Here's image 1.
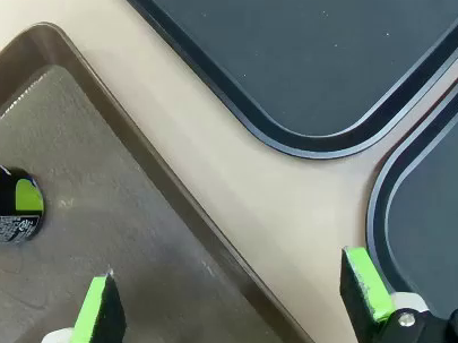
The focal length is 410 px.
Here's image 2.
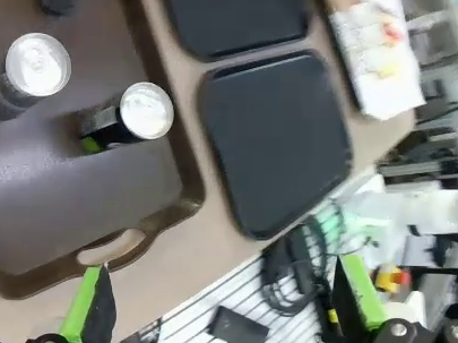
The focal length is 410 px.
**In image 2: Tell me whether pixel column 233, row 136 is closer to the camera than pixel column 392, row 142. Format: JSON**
{"result": true}

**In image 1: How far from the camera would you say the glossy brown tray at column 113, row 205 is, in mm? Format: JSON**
{"result_mm": 251}

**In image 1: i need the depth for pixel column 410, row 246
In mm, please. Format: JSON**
{"result_mm": 231}

